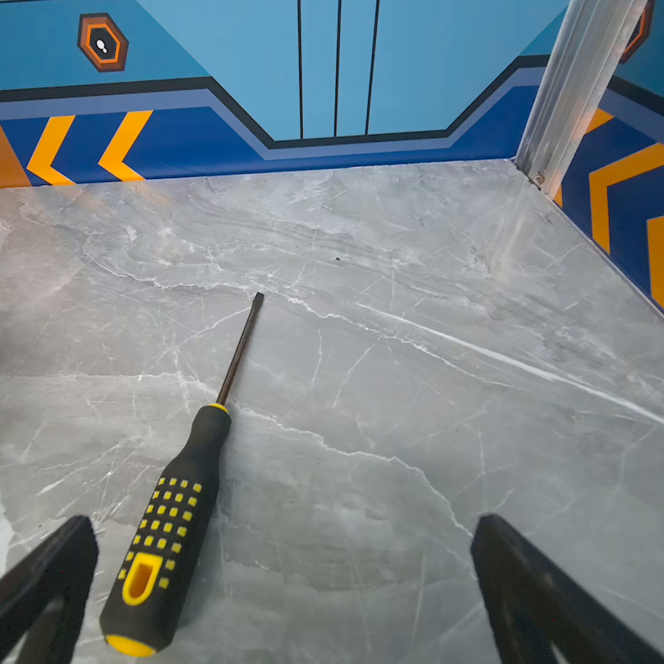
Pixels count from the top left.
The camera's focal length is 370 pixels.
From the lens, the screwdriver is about 0.128 m away.
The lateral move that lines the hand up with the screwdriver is 0.049 m to the left.
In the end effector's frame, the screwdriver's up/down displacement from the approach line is 0.051 m down.
